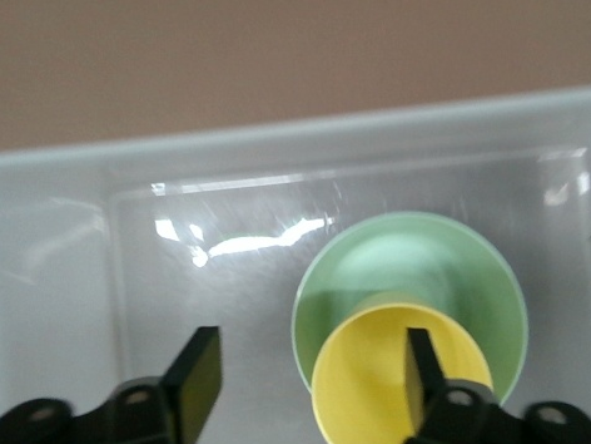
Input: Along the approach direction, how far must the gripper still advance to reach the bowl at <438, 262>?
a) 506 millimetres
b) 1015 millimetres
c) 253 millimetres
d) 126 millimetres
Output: d) 126 millimetres
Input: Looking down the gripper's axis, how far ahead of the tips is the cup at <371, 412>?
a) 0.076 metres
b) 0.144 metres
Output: a) 0.076 metres
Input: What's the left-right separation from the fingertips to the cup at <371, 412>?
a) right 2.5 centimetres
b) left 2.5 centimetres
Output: a) right 2.5 centimetres
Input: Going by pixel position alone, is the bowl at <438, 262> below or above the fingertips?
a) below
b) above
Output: b) above
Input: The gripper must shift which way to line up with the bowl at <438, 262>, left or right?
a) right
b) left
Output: a) right
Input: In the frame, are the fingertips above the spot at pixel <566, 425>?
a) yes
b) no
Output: a) yes
